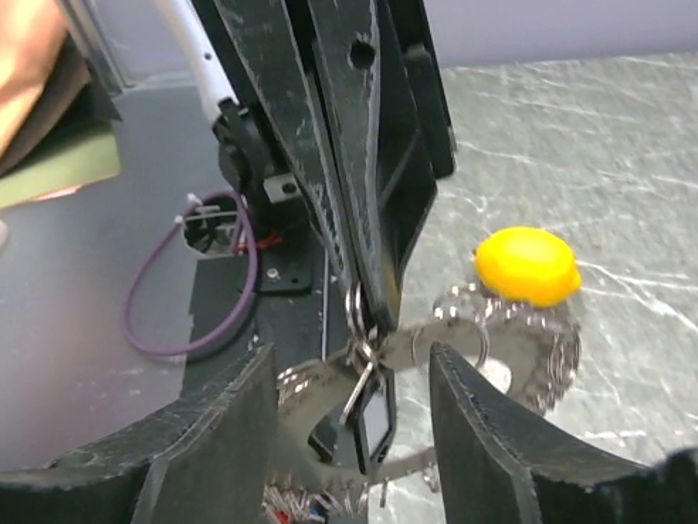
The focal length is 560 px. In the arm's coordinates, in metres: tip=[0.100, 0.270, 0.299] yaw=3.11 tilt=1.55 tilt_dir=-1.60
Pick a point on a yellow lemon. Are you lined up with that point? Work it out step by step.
Yellow lemon: at (525, 263)
Where the gripper would land, going straight down: (358, 392)
Gap right in the image: about 0.113 m
Gap up in the image: about 0.223 m
Image right, in the arm's axes = (cos(yaw), sin(yaw)) = (cos(3.11), sin(3.11)) = (-1.000, 0.032)
Image up, in the arm's axes = (-sin(yaw), cos(yaw)) = (-0.032, -1.000)
Move = gap right * image right + gap up * image up = 0.113 * (-1.000, 0.032) + 0.223 * (-0.032, -1.000) = (-0.120, -0.219) m
Target = tip + move = (0.100, 0.270) + (-0.120, -0.219) = (-0.020, 0.051) m
Length of the move = sqrt((-0.120)^2 + (-0.219)^2) = 0.250 m
Lined up (within 0.02 m)? 0.250 >= 0.02, so no
